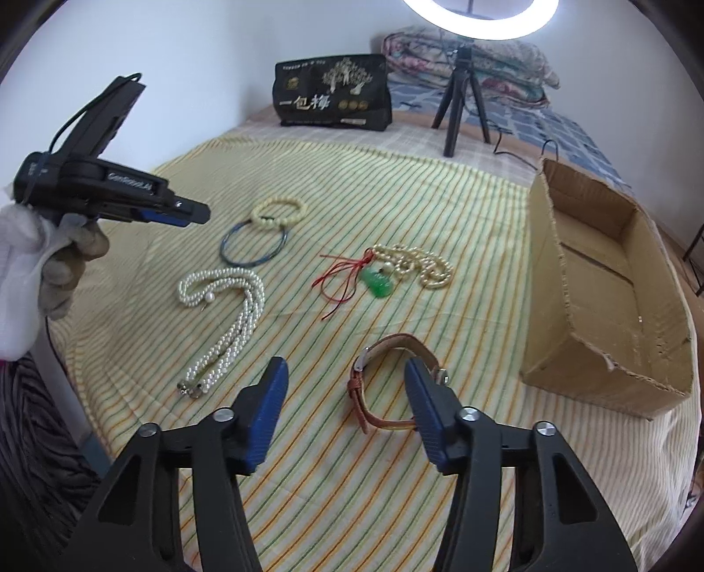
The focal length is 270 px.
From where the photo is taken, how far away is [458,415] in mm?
73

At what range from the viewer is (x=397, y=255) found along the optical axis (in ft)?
0.729

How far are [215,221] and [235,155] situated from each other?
0.193m

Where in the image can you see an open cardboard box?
(606, 281)

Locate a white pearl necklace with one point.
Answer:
(251, 309)

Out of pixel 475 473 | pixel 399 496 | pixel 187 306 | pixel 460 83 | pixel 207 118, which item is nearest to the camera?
pixel 475 473

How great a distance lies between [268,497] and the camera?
119 mm

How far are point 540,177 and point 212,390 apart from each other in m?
0.334

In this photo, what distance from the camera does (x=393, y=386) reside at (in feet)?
0.521

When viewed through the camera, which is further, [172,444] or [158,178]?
[158,178]

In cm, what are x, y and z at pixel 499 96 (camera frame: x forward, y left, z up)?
(73.4, -60.9, 78.2)

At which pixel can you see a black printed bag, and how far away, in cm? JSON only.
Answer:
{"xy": [332, 92], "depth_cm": 40.0}

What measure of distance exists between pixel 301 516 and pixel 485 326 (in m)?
0.173

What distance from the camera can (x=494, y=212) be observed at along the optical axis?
255mm

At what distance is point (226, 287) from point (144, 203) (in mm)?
102

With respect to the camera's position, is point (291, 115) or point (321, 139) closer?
point (321, 139)

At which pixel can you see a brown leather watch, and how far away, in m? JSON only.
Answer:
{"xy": [387, 383], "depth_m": 0.160}

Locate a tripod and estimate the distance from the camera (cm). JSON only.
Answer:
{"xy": [456, 97], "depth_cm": 31.3}

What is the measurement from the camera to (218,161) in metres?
0.381

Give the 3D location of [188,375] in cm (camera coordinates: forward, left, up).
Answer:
(16.5, 11.3, -5.9)

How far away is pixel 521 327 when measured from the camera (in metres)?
0.172

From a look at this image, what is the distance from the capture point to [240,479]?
0.409 feet
